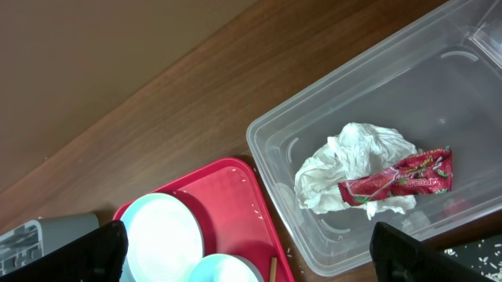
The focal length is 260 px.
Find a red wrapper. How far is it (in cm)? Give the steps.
Pixel: (420, 175)
Edges: (341, 194), (451, 168)
Size in the image = √((451 - 341)² + (194 - 168)²) = 113 px
True size ≈ 13.2 cm
Depth = focal length × true size / size in the image = 260 × 13.2 / 113 = 30.4 cm
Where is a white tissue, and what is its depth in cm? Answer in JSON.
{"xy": [369, 147], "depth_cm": 31.9}
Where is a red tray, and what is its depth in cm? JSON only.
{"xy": [218, 192], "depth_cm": 41.7}
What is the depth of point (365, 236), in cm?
32.8
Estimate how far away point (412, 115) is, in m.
0.34
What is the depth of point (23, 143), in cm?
53.2
